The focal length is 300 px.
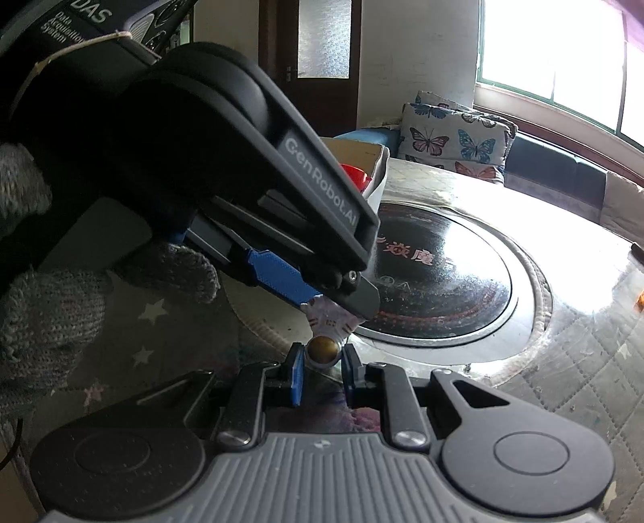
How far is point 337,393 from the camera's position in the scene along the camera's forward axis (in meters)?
0.155

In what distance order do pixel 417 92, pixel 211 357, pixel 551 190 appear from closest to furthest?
pixel 211 357 → pixel 551 190 → pixel 417 92

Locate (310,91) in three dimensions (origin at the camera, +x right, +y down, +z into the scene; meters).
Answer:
(-0.083, -1.485, 2.037)

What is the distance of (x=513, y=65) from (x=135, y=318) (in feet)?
9.113

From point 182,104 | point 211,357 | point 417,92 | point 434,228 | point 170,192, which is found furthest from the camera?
point 417,92

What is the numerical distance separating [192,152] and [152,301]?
7.35 inches

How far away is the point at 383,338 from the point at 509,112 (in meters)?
2.441

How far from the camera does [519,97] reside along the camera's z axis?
62.88 inches

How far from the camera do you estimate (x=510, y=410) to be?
2.34 inches

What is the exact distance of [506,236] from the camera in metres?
0.315

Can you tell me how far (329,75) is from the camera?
2.009m

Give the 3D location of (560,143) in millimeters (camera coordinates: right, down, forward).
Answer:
(1611, -917, 1379)

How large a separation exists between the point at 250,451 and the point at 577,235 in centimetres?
52.1

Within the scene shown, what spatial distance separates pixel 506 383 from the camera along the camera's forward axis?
0.512 feet

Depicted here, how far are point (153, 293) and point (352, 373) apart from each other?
0.186 meters

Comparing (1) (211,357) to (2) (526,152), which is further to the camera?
(2) (526,152)

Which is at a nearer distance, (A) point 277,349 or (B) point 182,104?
(B) point 182,104

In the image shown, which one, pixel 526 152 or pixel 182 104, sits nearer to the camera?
pixel 182 104

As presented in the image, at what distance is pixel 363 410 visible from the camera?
147mm

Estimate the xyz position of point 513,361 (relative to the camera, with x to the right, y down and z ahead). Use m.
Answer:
(0.132, 0.057, 0.170)

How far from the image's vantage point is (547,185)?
4.297 ft

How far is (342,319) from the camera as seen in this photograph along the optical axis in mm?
150

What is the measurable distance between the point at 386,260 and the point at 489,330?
0.366 ft
